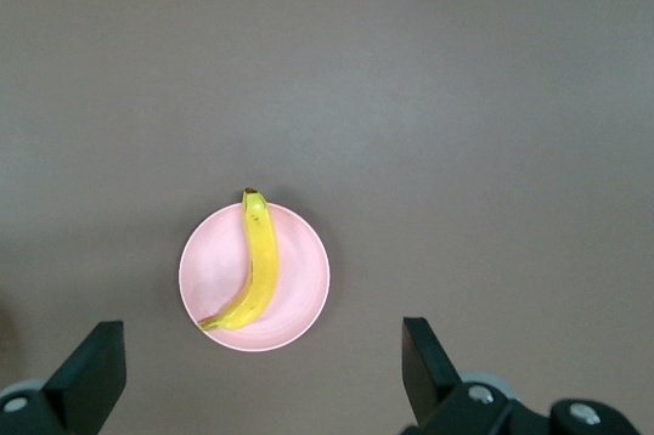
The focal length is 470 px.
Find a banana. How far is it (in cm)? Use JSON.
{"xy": [255, 297], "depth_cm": 60.2}
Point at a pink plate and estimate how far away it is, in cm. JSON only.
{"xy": [214, 260], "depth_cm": 62.9}
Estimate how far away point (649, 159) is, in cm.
65.4
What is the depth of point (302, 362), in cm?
64.0
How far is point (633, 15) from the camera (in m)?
0.65
